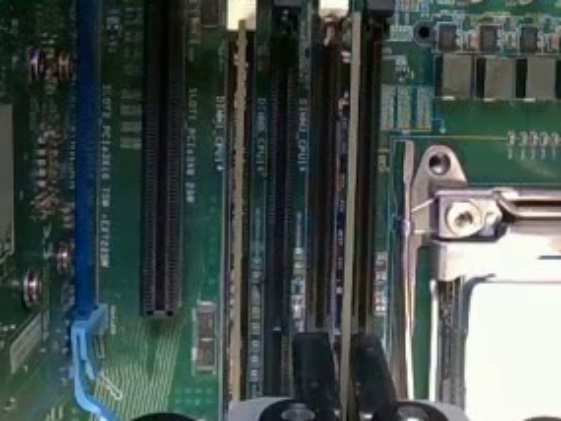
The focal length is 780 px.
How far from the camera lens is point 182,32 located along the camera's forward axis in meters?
0.179

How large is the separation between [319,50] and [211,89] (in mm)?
28

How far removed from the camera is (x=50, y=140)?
154 mm

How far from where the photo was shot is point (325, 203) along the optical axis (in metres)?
0.189

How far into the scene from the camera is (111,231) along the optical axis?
0.190 meters

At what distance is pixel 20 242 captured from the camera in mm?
139

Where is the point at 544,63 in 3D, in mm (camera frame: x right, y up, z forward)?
(64, 35, 184)

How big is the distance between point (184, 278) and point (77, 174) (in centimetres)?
3.6

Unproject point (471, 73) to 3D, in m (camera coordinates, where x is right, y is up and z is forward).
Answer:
(0.046, 0.033, 0.184)

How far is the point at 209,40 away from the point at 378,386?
9.4 cm

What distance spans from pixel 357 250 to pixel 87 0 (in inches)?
3.47

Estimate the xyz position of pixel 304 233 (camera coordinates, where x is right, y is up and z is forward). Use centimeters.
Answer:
(0.6, -0.5, 19.1)

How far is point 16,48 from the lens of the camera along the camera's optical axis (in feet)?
0.431

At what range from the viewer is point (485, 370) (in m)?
0.194

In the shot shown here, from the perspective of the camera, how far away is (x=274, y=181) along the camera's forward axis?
0.188m

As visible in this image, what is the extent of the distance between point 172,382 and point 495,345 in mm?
80

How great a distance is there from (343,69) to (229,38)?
0.031 meters

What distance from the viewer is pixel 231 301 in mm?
189
